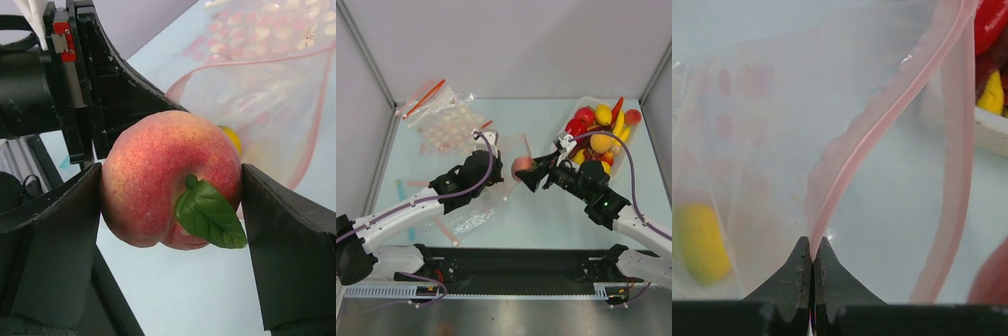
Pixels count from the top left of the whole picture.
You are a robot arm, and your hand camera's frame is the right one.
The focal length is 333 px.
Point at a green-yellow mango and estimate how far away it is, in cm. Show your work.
Position in the image: (700, 240)
Edges: (673, 210), (729, 272)
Size in the image = sqrt((729 - 673)^2 + (272 - 210)^2) = 84 px
True size: about 8.5 cm
Depth = focal length * true size / size in the image = 333 * 8.5 / 84 = 33.7 cm
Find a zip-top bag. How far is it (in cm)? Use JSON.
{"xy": [763, 127], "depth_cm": 38.0}
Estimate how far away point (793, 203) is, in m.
0.365
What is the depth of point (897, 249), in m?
0.372
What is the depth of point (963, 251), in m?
0.387
